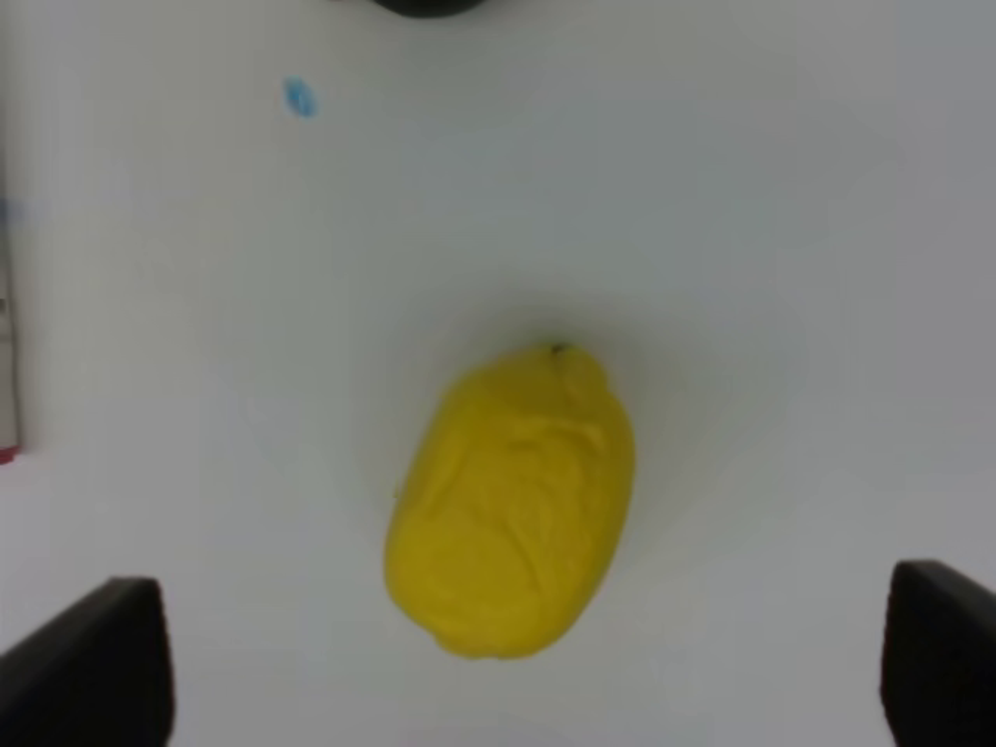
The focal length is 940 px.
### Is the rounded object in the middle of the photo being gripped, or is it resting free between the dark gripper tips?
It is resting free on the surface, with neither gripper tip touching it.

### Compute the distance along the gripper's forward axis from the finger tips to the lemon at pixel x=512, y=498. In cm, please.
Around 10.5 centimeters.

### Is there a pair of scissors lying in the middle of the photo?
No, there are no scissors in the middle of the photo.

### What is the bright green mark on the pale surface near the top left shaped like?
The mark is blue rather than green, and it is shaped like a small oval smudge.

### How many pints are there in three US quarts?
There are six pints in three US quarts.

